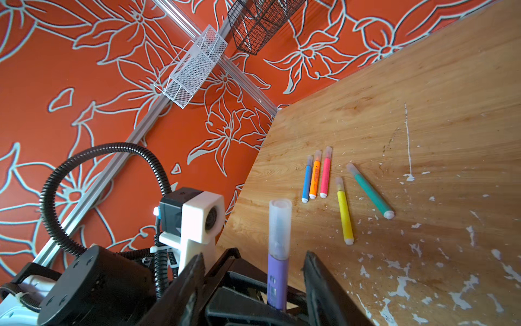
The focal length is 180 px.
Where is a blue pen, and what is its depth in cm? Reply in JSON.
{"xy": [310, 157], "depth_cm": 51.8}
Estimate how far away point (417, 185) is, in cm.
29.1
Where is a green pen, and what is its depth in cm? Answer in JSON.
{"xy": [382, 206], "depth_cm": 30.2}
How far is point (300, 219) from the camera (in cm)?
43.8
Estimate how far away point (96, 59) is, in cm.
58.6
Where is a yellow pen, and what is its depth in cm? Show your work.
Location: (340, 193)
Endpoints: (337, 177), (349, 244)
Size in the image = √((349 − 337)² + (244 − 177)²) = 68 px
Actual size ≈ 13.1 cm
Distance from the camera = focal length × actual size / size in the image = 180 × 13.1 / 68 = 34.7 cm
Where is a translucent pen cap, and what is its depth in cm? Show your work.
Location: (279, 205)
Endpoints: (268, 229), (290, 229)
Size in the image = 290 − 268 = 22 px
Actual size ≈ 1.4 cm
Distance from the camera = focal length × actual size / size in the image = 180 × 1.4 / 22 = 11.5 cm
